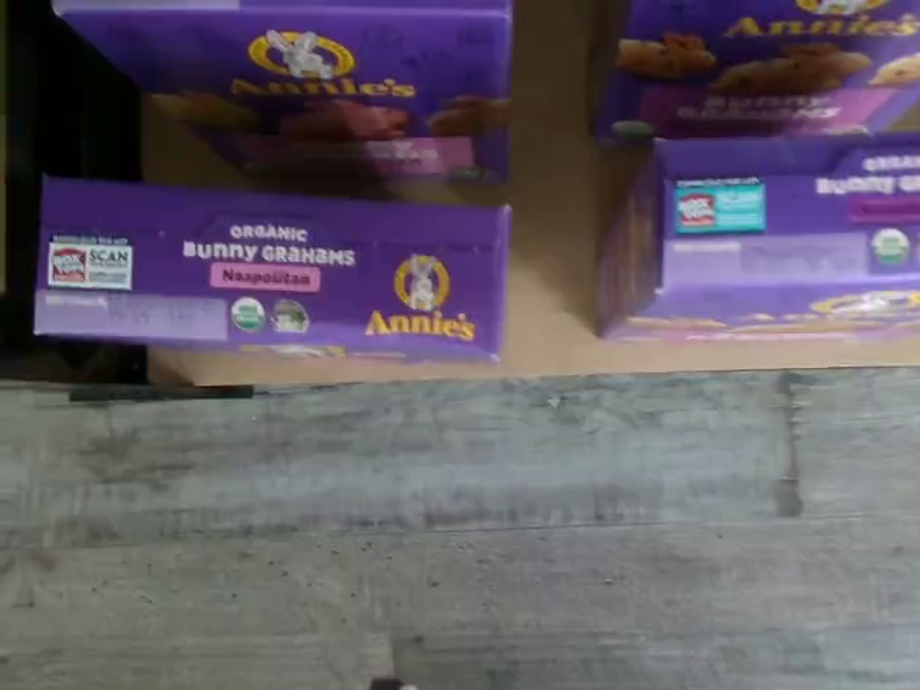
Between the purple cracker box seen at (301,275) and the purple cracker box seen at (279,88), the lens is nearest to the purple cracker box seen at (301,275).
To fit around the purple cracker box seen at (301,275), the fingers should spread 45 mm.
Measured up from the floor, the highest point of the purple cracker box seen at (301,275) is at 277 mm.
